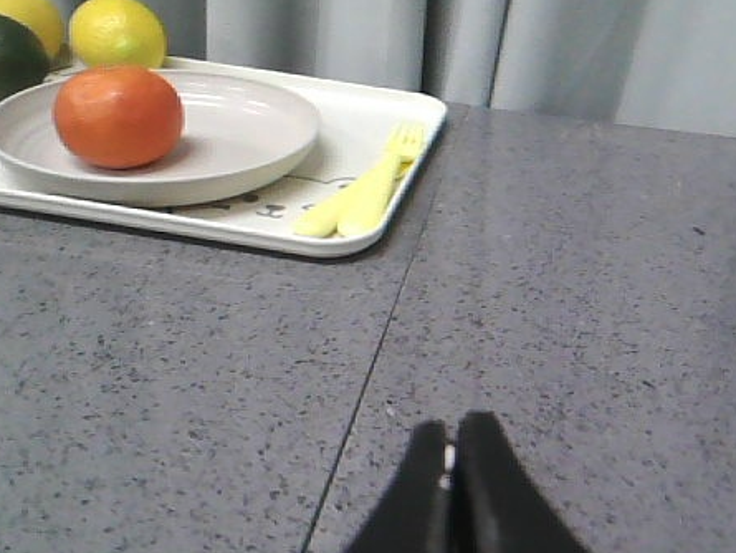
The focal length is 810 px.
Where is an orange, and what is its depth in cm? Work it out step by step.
Position in the image: (118, 116)
Opposite edges: (118, 67), (118, 168)
Size in pixels = 168 - 67 = 101 px
True size ≈ 6.1 cm
Depth = focal length × true size / size in pixels = 810 × 6.1 / 101 = 48.9 cm
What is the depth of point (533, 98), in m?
0.684
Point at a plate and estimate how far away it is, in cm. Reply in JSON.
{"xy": [250, 129], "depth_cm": 59.1}
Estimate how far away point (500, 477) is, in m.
0.094
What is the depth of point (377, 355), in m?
0.362
